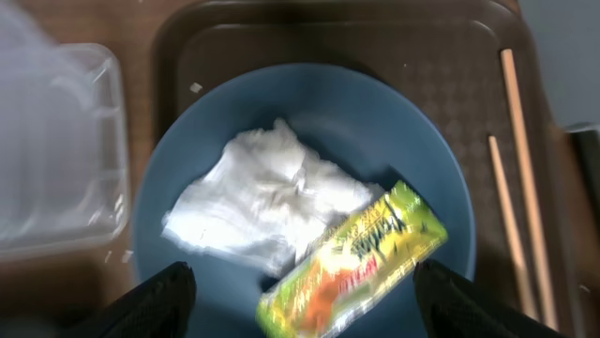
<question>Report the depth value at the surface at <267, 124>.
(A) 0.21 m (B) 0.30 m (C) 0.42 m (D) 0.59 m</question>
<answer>(A) 0.21 m</answer>
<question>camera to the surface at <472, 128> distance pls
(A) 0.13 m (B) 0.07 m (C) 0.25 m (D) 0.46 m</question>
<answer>(C) 0.25 m</answer>
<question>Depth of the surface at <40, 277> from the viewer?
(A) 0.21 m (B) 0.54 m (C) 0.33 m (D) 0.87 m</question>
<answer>(A) 0.21 m</answer>
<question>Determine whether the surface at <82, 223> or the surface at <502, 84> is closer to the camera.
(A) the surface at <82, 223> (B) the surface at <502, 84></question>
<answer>(A) the surface at <82, 223></answer>
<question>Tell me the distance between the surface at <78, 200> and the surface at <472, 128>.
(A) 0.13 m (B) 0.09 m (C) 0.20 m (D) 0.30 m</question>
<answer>(D) 0.30 m</answer>
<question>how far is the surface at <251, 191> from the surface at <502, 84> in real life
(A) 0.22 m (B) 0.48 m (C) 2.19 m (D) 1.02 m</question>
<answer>(A) 0.22 m</answer>
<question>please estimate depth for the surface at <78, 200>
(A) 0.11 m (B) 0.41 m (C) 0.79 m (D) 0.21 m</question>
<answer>(D) 0.21 m</answer>
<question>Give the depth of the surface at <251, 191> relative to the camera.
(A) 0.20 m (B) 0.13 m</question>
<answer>(A) 0.20 m</answer>
